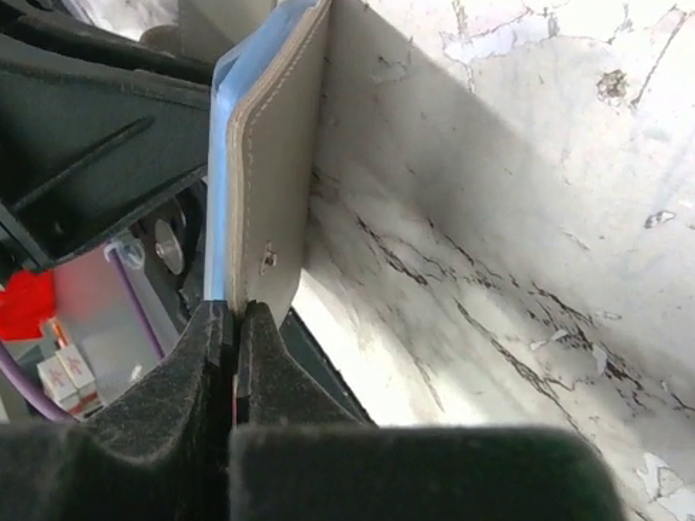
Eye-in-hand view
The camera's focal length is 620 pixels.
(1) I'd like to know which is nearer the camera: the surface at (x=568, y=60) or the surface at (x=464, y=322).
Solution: the surface at (x=568, y=60)
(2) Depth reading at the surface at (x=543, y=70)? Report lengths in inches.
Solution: 4.9 inches
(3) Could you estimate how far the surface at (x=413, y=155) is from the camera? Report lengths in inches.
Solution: 6.4 inches
